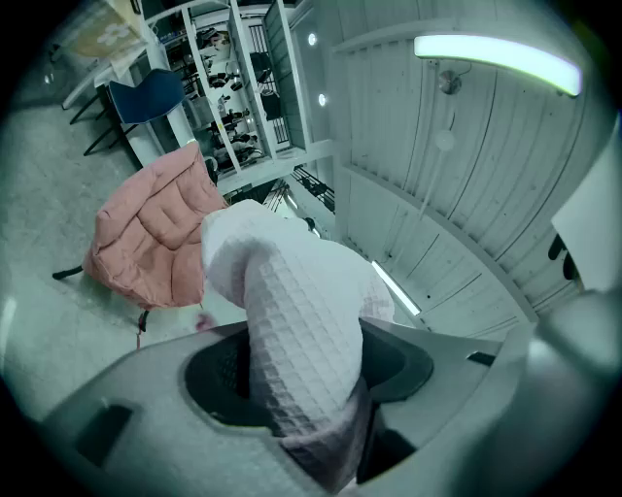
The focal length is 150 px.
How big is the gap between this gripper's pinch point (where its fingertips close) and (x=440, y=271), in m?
2.37

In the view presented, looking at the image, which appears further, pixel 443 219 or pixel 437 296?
pixel 437 296

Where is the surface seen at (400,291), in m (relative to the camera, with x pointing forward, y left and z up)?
(2.011, -1.389, -0.701)

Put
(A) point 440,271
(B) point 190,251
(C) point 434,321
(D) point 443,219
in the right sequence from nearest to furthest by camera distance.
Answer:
1. (B) point 190,251
2. (D) point 443,219
3. (A) point 440,271
4. (C) point 434,321

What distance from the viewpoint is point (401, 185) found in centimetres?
169.8

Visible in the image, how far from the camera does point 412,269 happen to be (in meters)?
2.15

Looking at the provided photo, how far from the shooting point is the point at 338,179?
258.1cm

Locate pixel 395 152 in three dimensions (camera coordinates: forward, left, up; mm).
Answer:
(1522, -1063, 1192)

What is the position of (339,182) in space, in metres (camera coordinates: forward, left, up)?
(2.645, -0.545, 1.221)

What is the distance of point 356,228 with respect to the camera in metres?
3.28

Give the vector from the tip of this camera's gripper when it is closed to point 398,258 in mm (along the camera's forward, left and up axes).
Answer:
(2054, -1414, -143)

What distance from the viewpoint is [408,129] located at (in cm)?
118.8

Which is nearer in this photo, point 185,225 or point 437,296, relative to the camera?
point 185,225

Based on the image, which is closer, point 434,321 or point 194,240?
point 194,240

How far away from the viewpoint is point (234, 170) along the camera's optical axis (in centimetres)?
167.8

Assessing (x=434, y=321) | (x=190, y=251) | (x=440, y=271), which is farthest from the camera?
(x=434, y=321)

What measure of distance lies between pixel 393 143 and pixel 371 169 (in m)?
0.58

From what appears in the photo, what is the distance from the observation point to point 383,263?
9.323 ft

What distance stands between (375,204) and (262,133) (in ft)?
6.56

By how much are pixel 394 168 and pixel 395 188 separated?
277 millimetres

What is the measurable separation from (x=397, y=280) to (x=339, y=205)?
77.01 inches

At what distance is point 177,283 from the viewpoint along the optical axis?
1.896 ft

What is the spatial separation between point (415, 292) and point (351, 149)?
2780 mm

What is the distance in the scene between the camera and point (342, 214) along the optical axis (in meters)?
3.27

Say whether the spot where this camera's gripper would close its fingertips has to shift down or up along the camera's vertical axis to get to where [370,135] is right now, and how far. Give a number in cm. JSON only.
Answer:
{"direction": "up", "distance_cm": 163.3}

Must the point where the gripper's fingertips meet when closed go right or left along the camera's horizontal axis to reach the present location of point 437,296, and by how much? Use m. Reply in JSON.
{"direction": "right", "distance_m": 1.977}

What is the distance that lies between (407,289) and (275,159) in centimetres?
300.3
